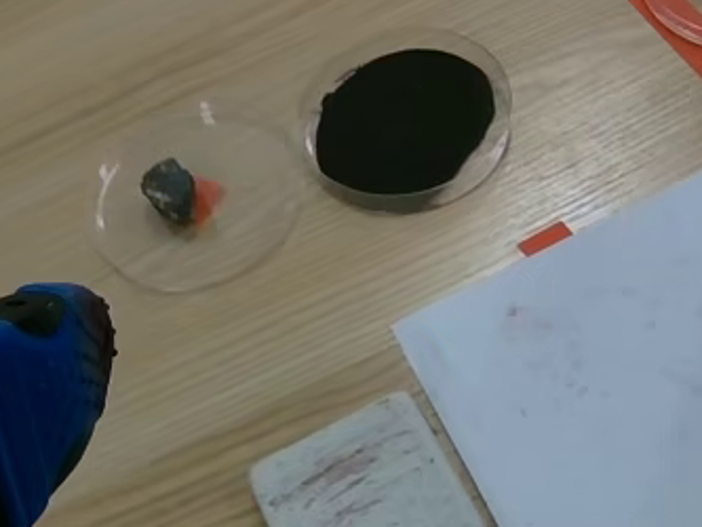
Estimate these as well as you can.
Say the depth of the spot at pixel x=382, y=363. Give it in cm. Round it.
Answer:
Around 30 cm.
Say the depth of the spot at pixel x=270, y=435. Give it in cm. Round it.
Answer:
Around 29 cm.
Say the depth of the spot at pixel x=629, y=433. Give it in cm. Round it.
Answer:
Around 27 cm.
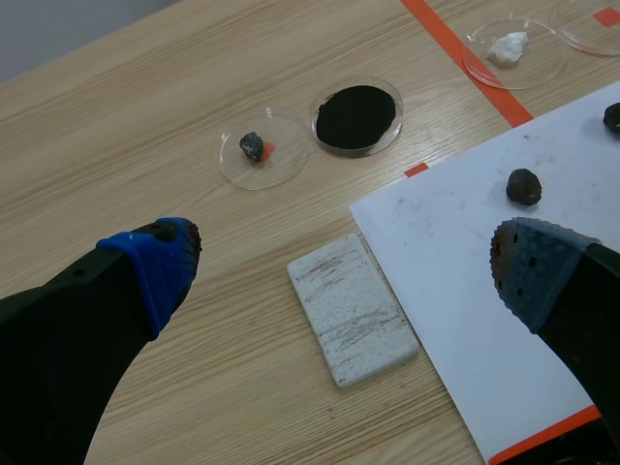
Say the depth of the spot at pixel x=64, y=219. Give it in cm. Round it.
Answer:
Around 38 cm.
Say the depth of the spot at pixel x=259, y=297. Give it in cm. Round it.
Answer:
Around 31 cm.
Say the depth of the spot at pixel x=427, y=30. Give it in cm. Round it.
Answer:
Around 39 cm.
